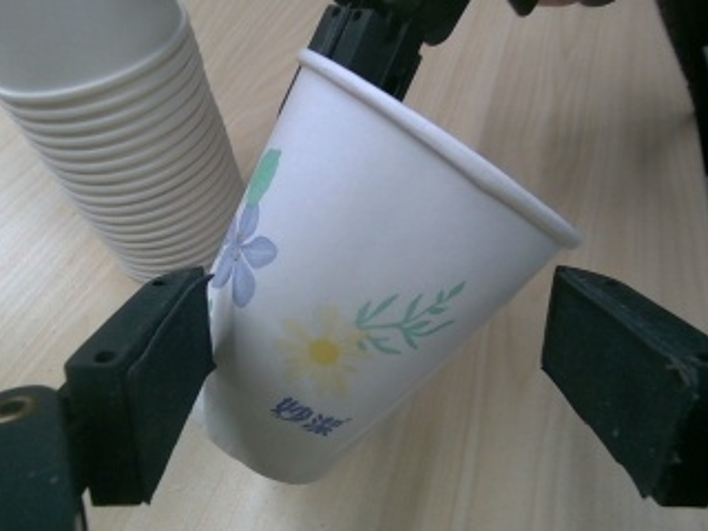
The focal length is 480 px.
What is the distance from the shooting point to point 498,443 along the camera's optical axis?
0.559 feet

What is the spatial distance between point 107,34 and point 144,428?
0.419 feet

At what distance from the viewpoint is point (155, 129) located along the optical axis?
165 millimetres

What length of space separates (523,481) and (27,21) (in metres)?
0.21

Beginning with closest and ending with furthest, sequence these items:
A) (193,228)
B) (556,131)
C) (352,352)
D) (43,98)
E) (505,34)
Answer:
(352,352) < (43,98) < (193,228) < (556,131) < (505,34)

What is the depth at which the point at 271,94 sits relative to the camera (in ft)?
1.05

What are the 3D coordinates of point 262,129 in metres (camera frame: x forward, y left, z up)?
(0.295, 0.057, 0.084)

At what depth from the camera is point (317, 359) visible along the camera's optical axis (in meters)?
0.08

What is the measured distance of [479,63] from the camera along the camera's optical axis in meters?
0.32

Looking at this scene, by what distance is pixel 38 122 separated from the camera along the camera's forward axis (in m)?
0.15

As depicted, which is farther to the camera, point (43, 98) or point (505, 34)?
point (505, 34)

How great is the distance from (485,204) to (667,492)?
1.83 inches

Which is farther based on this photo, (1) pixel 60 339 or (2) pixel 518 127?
(2) pixel 518 127

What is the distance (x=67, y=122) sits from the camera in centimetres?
15.3

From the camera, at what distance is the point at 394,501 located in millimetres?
160

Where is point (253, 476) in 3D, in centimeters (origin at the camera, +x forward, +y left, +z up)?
(16.8, 3.6, -7.5)

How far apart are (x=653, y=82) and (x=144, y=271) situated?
308mm

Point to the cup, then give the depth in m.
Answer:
[359,299], 0.078 m
